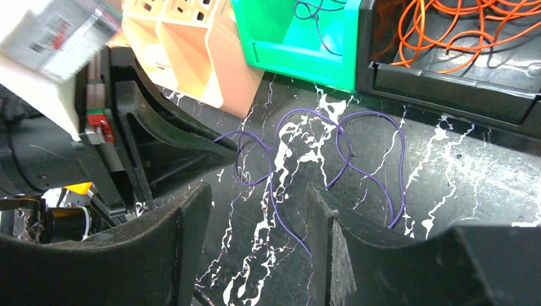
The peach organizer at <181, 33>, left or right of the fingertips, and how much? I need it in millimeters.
Maybe 84 mm left.

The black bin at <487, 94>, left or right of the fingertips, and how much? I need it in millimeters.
Maybe 137 mm right.

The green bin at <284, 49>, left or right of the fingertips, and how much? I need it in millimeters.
Maybe 22 mm right.

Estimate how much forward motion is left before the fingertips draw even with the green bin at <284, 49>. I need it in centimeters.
14.7 cm or so.

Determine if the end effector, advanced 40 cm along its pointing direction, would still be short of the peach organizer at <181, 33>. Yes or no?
No

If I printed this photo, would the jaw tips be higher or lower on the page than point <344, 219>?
In the photo, the jaw tips appear higher than point <344, 219>.

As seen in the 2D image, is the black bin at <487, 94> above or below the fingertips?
In the 2D image, the black bin at <487, 94> is above the fingertips.

